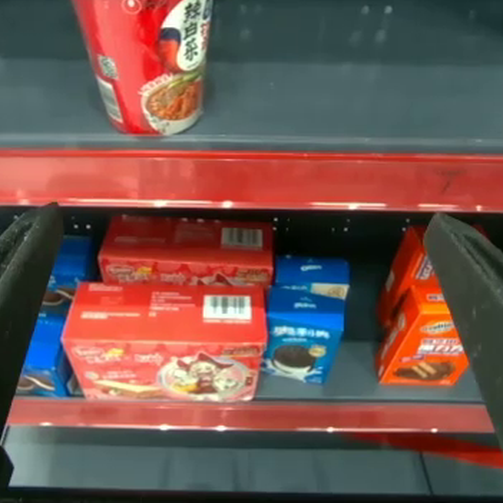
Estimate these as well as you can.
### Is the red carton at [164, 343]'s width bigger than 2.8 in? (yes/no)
Yes

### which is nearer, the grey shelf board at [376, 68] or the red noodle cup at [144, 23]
The red noodle cup

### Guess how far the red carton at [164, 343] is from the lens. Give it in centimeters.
51.6 cm

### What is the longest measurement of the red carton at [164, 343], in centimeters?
22.2 cm

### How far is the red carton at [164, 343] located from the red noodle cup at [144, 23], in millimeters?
336 mm

